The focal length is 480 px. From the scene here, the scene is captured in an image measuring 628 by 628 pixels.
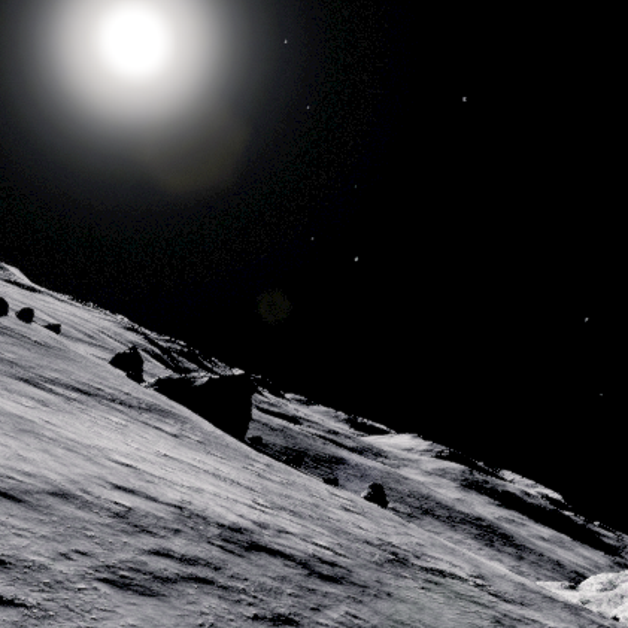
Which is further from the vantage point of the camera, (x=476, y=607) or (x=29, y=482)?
(x=476, y=607)

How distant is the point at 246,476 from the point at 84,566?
14.9 meters

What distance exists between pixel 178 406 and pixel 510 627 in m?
31.6

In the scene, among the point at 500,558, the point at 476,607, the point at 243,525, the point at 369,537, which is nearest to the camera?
the point at 243,525

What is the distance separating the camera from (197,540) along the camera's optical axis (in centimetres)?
1175

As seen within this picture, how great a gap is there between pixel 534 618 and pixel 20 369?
1091 inches

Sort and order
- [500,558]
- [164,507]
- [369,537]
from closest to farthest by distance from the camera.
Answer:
[164,507], [369,537], [500,558]

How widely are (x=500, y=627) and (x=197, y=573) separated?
11.9m

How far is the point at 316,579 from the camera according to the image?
12.6 meters

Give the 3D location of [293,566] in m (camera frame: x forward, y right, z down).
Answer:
(12.89, -0.60, 7.35)

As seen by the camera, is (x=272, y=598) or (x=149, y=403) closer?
(x=272, y=598)

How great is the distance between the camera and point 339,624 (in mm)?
10292

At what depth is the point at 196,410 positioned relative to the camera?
4628 centimetres

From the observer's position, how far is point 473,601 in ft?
56.4

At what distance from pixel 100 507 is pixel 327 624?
6160 millimetres

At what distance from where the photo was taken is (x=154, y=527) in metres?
11.4

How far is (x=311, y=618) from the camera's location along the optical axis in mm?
9984

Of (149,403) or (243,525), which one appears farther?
(149,403)

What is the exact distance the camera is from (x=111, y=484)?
13.3m

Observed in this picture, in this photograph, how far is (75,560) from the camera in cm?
828

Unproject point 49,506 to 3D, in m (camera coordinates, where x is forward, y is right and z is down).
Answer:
(10.10, -5.90, 4.36)

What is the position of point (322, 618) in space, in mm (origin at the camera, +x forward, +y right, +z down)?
(10245, 209, 7144)

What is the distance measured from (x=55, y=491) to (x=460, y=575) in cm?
1796
